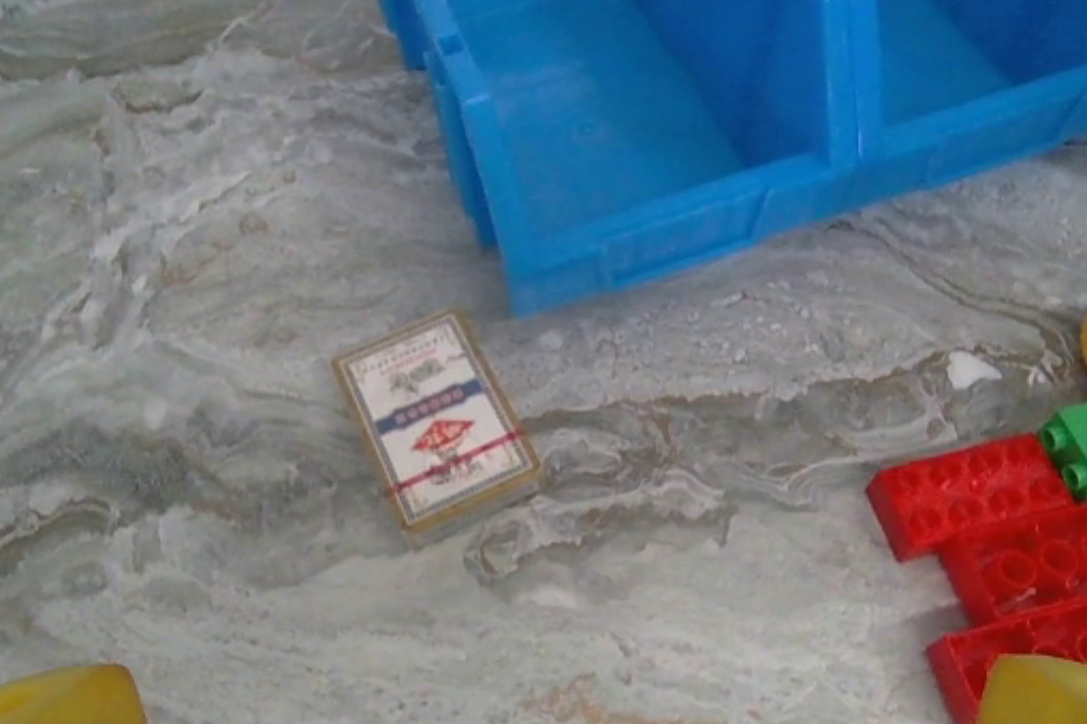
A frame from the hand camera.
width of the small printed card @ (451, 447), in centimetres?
About 5.7 centimetres.
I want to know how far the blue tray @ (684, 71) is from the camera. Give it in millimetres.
448 millimetres or so.
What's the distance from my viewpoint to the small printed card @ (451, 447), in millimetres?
Looks like 331 millimetres.
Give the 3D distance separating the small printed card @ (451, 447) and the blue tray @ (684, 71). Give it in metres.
Roughly 0.253 metres.
